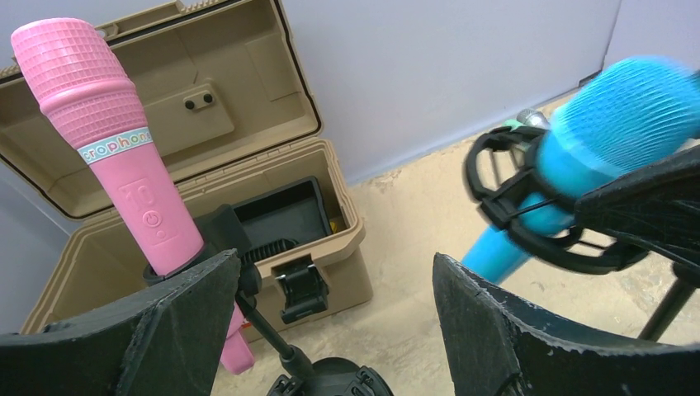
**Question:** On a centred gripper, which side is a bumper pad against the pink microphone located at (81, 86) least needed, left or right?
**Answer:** Right.

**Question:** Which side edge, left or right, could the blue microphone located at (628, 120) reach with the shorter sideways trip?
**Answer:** Right.

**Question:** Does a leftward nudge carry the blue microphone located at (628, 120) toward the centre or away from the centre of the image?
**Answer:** Toward the centre.

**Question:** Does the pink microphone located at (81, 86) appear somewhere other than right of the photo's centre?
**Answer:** Yes.

